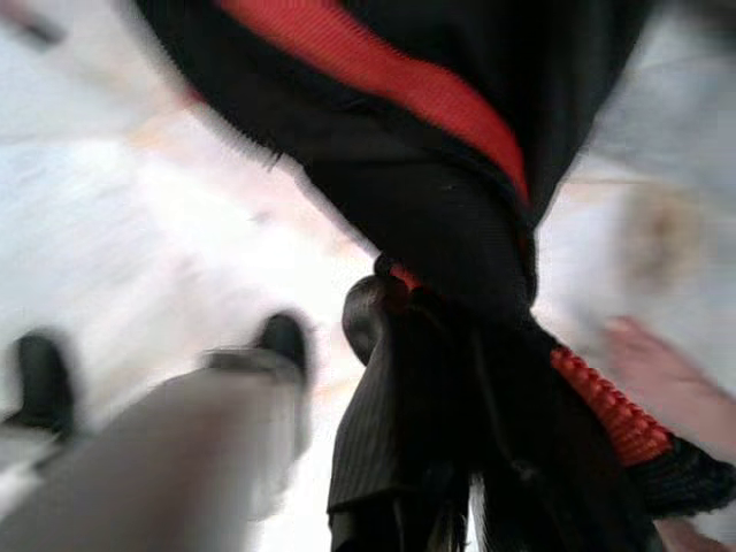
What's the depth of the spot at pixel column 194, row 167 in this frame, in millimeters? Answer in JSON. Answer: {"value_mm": 595}
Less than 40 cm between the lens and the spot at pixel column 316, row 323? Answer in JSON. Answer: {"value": false}
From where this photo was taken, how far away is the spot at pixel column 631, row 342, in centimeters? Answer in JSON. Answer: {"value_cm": 57.6}
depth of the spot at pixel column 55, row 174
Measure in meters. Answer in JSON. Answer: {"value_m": 0.575}
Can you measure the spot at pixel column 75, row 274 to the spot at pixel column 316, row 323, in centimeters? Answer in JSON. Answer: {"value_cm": 30.7}
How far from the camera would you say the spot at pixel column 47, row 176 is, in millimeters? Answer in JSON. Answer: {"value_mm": 574}
